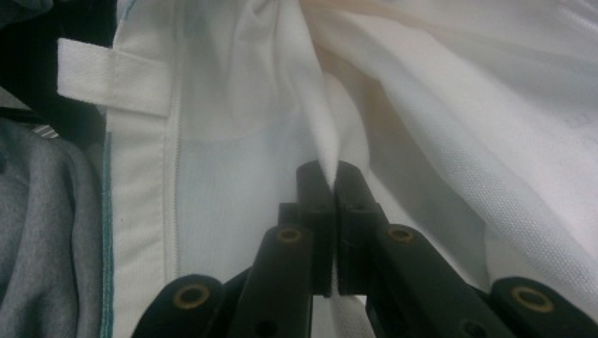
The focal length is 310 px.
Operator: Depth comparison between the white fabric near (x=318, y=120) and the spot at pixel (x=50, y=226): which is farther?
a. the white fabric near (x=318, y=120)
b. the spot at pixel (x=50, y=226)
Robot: b. the spot at pixel (x=50, y=226)
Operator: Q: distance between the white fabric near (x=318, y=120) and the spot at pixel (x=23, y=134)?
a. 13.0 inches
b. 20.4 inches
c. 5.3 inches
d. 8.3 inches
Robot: a. 13.0 inches
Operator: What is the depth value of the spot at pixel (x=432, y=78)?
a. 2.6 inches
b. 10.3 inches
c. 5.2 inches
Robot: c. 5.2 inches
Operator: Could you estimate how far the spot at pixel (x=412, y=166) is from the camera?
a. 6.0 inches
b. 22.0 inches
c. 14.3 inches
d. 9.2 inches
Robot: a. 6.0 inches
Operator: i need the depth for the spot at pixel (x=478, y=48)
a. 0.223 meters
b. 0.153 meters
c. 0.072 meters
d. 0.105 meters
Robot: b. 0.153 meters
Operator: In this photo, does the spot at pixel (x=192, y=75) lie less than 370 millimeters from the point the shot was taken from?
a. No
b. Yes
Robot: b. Yes
